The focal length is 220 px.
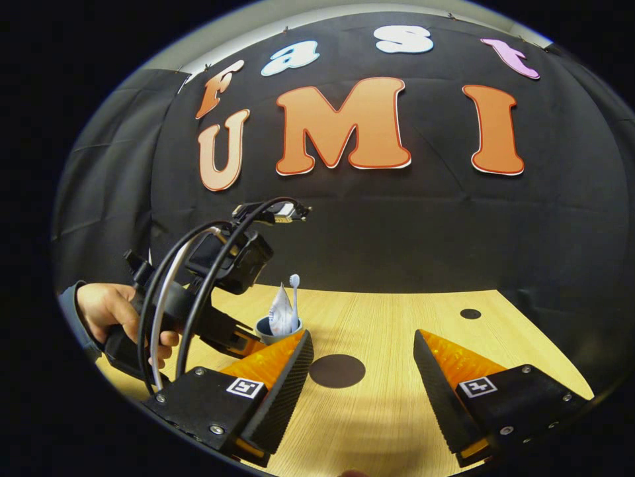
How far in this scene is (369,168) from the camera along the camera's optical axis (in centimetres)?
50.6

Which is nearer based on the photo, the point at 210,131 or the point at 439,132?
the point at 439,132

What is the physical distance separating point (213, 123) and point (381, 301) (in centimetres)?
97.4

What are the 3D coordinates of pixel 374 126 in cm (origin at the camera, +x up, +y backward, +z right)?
(32.6, -46.1, 12.9)

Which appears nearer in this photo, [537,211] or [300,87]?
[537,211]

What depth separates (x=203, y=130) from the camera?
0.718 meters

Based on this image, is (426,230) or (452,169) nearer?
(452,169)

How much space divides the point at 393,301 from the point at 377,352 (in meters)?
0.246

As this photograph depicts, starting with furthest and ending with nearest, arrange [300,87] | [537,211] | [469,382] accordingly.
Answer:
1. [300,87]
2. [537,211]
3. [469,382]

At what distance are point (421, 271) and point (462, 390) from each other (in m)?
0.555

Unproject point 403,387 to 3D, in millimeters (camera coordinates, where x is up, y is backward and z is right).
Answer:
(-252, -223, 111)

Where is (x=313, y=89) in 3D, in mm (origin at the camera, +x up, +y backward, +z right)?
(498, -490, -44)

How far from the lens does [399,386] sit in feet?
0.746

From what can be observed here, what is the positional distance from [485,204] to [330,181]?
16.70 inches

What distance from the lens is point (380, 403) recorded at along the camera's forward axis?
0.200m

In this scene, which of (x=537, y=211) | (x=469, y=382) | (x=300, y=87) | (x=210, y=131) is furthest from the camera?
(x=210, y=131)

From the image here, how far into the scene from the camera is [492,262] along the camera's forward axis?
0.450 m

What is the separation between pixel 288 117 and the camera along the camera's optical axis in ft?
1.789

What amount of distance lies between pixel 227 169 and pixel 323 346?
0.706m

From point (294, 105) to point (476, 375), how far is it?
2.367 ft

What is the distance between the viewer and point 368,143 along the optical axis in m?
0.484

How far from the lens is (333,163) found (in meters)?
0.539

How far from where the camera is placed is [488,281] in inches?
18.52
